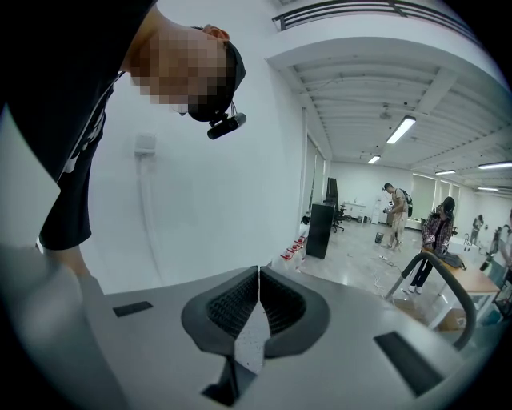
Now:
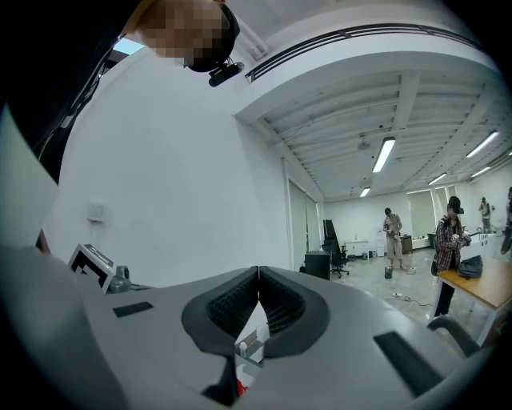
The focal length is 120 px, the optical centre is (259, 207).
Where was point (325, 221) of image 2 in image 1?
[329, 179]
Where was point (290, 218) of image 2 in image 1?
[304, 168]
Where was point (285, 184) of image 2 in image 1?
[303, 137]
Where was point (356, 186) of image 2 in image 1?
[367, 151]
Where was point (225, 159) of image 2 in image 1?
[260, 103]
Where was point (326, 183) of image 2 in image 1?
[338, 142]
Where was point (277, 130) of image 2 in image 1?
[303, 79]
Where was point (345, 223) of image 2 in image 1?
[347, 184]
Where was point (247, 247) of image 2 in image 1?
[273, 187]
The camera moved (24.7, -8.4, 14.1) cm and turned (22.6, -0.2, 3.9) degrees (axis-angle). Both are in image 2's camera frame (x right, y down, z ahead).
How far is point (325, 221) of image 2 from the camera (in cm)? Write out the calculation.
Same point in image 1: (329, 179)
Lens distortion: too large to triangulate
Estimated depth ≈ 454.3 cm
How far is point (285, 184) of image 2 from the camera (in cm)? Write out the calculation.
Same point in image 1: (303, 137)
Lens distortion: too large to triangulate
Estimated depth ≈ 188.7 cm
